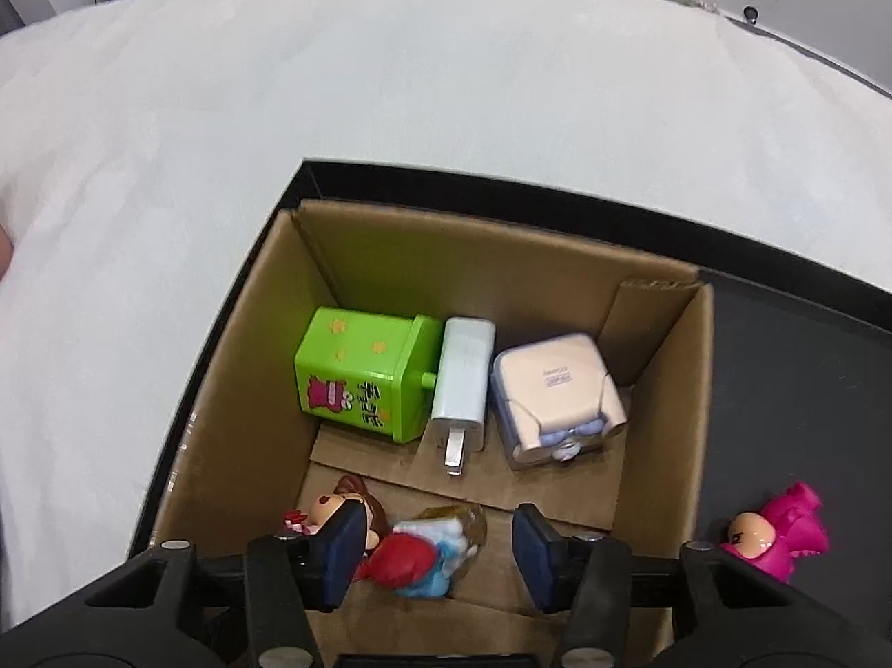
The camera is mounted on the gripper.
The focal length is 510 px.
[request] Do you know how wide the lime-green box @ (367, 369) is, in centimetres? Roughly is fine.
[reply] 6 centimetres
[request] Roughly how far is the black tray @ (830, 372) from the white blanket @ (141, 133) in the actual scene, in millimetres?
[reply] 565 millimetres
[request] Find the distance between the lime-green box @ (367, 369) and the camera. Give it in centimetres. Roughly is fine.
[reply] 19 centimetres
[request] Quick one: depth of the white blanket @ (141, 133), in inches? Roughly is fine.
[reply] 15 inches
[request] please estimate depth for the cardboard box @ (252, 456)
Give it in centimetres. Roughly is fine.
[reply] 19 centimetres
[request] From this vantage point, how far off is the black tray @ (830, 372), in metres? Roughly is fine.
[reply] 0.23 metres
